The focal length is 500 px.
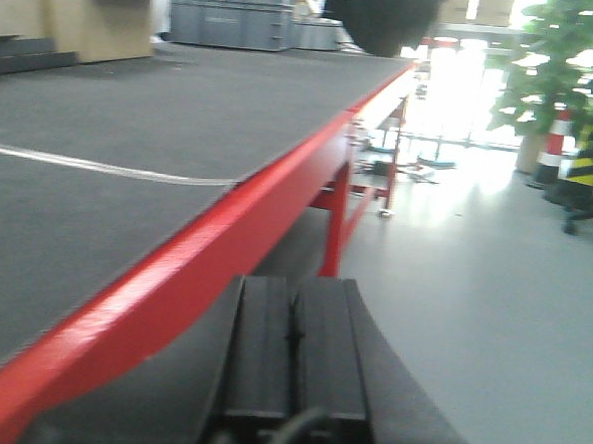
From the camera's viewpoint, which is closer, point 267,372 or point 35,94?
point 267,372

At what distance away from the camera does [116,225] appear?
47.9cm

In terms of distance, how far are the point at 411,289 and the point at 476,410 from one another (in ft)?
2.048

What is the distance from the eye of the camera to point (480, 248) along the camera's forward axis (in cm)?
236.6

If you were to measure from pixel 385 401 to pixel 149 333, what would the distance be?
30.4cm

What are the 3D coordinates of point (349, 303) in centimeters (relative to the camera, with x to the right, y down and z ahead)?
(1.1, 1.8, 10.8)

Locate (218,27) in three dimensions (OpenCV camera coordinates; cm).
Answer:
(-38.8, -97.3, 244.3)

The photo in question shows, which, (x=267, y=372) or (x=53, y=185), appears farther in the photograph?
(x=53, y=185)

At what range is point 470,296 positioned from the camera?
195.5 centimetres

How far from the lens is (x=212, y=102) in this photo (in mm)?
1086

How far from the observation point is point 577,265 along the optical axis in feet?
7.466

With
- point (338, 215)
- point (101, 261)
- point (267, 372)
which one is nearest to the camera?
point (267, 372)

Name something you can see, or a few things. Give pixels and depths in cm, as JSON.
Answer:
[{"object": "dark grey mat", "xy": [124, 117], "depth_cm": 90.7}]

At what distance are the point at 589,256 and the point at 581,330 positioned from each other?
72.6cm

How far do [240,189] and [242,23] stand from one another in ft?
6.679

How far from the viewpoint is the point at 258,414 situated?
8.0cm

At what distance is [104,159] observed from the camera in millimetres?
668

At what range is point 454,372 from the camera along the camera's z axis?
1531 mm
